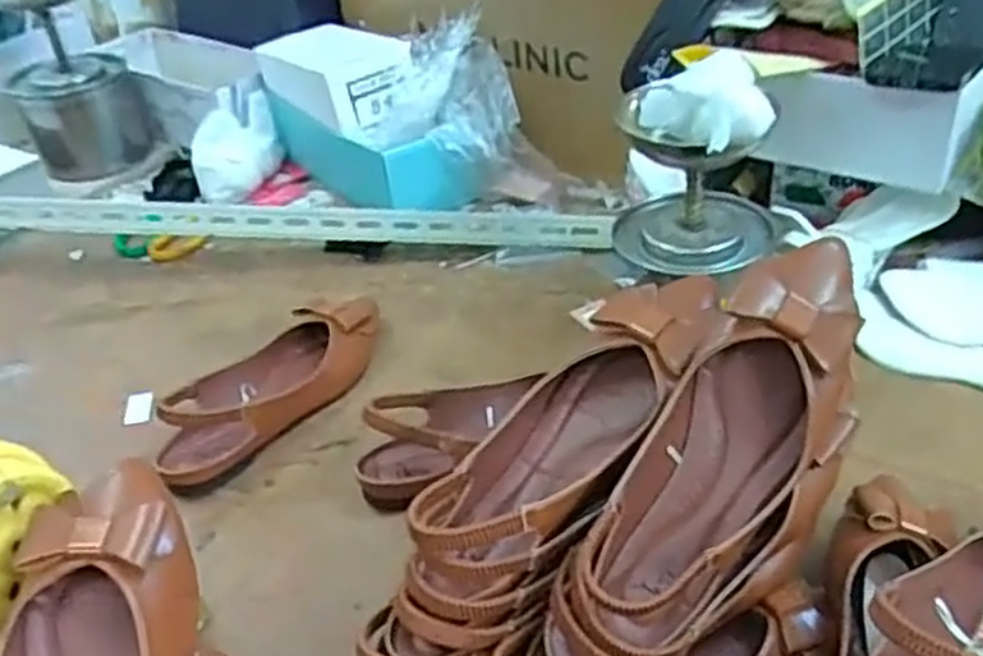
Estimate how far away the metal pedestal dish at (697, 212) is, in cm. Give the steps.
Edges: (652, 85), (652, 273)
True size parallel to the image plane ~ 15.6 cm
Size in pixels = 273 - 85 = 188 px
Focal length ~ 930 px
Distance from the camera = focal length * true size / size in pixels = 930 * 15.6 / 188 = 77.2 cm
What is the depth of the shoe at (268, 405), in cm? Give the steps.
Edges: (156, 462), (379, 312)
True size parallel to the image plane ~ 23.6 cm
Size in pixels = sqrt((379 - 156)**2 + (462 - 312)**2) = 269 px
Distance from the camera = focal length * true size / size in pixels = 930 * 23.6 / 269 = 81.6 cm
